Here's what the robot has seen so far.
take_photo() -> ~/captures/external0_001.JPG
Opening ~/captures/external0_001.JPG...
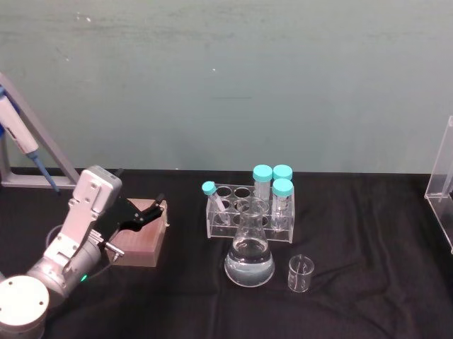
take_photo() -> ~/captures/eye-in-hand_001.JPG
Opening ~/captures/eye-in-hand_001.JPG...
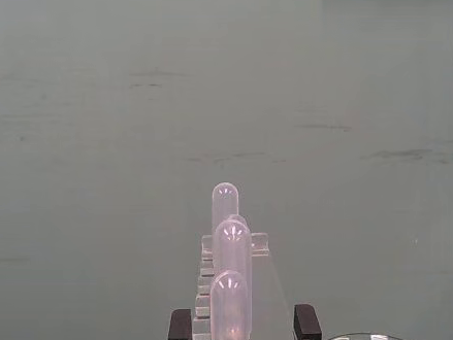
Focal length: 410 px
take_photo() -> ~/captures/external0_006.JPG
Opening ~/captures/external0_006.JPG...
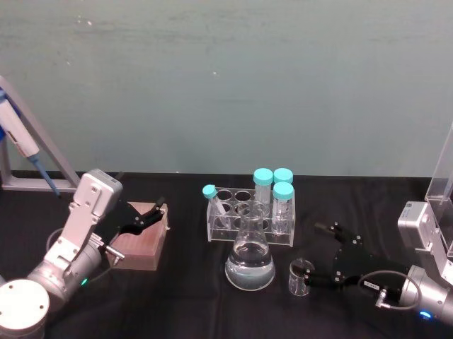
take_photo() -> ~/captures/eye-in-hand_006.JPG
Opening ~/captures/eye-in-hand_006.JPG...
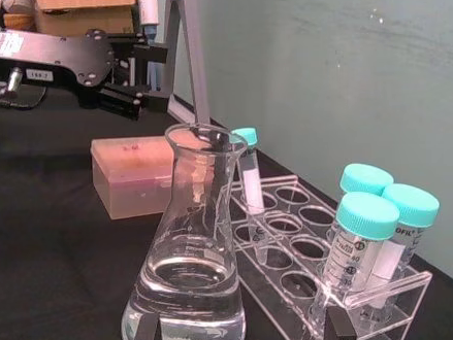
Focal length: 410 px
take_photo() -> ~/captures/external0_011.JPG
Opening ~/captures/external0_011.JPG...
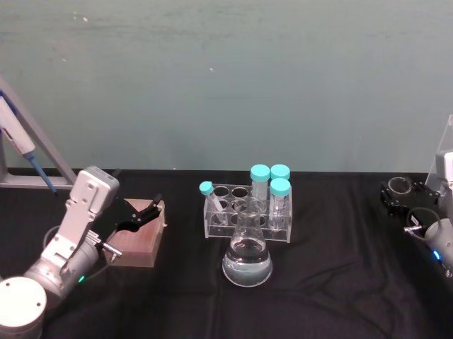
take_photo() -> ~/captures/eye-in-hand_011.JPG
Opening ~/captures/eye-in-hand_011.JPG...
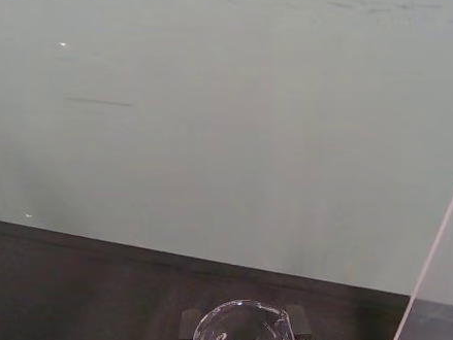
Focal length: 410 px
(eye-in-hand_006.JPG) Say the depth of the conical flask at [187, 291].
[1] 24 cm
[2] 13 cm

1

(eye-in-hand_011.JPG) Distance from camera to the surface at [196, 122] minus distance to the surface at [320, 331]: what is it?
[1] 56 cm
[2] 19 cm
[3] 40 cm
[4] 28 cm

3

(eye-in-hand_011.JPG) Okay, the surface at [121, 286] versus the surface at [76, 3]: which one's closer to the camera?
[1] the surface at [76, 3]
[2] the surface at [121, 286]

2

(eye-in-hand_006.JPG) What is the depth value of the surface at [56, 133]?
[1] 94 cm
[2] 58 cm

2

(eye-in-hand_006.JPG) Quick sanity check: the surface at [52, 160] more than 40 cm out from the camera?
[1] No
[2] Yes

2

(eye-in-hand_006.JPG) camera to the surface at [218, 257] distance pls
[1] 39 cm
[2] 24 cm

2

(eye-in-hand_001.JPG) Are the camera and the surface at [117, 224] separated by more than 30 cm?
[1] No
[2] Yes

2

